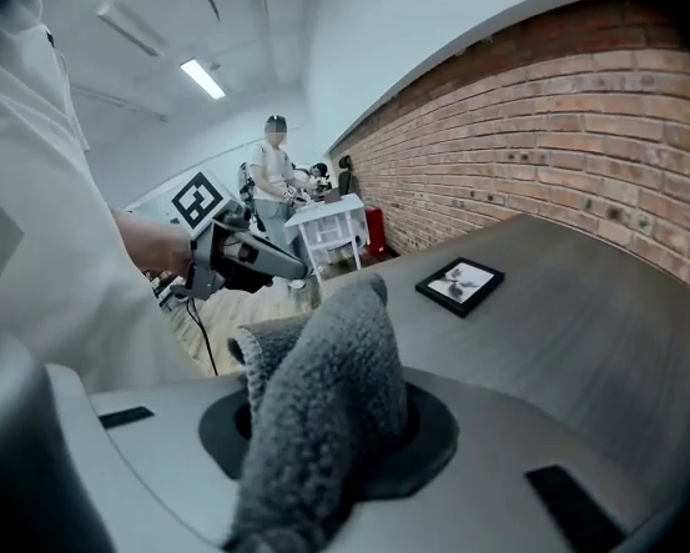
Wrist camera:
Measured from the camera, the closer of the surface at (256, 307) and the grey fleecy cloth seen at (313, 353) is the grey fleecy cloth seen at (313, 353).
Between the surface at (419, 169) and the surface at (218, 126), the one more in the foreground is the surface at (419, 169).
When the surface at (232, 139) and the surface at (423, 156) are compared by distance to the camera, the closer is the surface at (423, 156).
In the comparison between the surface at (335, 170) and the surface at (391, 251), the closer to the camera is the surface at (391, 251).
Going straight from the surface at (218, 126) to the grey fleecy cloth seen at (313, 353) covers 4.63 m.
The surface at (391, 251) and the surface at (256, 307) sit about 1.59 m from each other.
